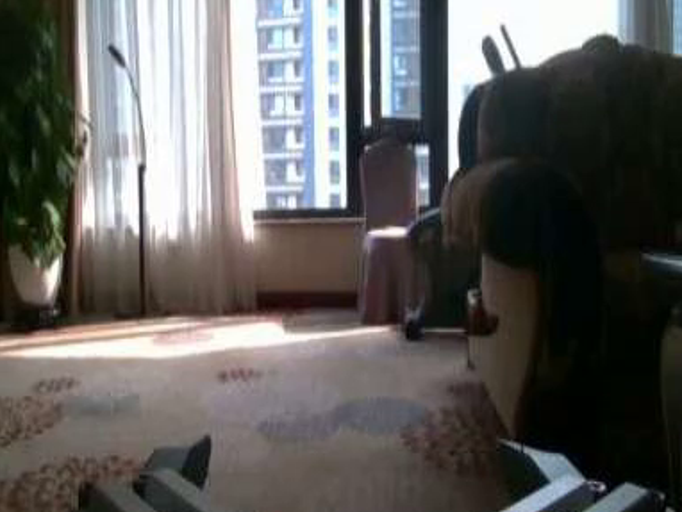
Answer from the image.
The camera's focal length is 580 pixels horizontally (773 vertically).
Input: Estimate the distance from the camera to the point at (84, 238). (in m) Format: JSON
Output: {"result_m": 4.23}
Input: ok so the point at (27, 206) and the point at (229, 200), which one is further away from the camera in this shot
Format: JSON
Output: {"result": "point at (229, 200)"}
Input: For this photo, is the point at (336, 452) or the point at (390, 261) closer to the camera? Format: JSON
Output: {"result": "point at (336, 452)"}
